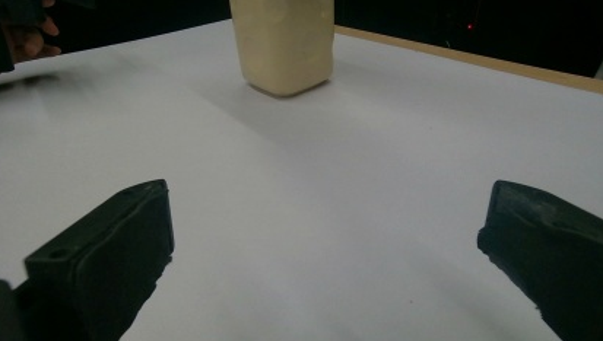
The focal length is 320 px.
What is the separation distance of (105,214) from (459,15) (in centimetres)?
206.3

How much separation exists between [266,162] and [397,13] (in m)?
1.554

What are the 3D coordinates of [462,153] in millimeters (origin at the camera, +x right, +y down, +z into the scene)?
(116, -12, 229)

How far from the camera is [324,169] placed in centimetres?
22.4

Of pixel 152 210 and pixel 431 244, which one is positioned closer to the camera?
pixel 152 210

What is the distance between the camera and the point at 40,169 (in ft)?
0.803

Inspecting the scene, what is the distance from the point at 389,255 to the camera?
162 millimetres

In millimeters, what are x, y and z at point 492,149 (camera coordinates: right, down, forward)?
(139, -15, 231)

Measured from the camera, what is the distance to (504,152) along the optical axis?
0.745ft

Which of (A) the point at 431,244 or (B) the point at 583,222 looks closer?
(B) the point at 583,222

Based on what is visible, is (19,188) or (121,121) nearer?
(19,188)

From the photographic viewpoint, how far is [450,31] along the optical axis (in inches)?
67.12

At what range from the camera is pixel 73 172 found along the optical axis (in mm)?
239

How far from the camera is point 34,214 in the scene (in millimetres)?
202

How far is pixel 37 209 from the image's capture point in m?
0.207

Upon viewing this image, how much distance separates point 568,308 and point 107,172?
26.5 centimetres

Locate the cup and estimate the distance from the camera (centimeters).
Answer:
(282, 41), 28.3 centimeters

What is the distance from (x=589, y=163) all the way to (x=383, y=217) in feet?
0.493
